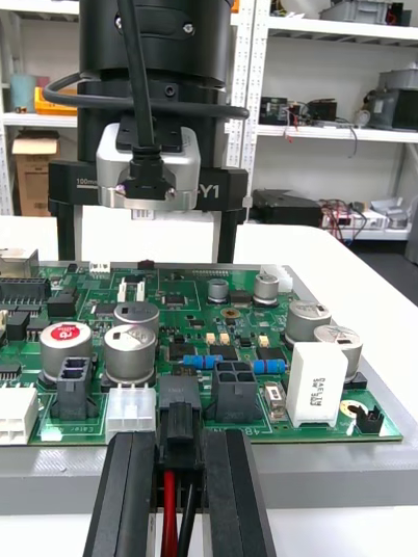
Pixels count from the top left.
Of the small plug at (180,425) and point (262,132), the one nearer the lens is the small plug at (180,425).
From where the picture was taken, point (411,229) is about 10 ft away.
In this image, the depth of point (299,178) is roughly 10 ft.
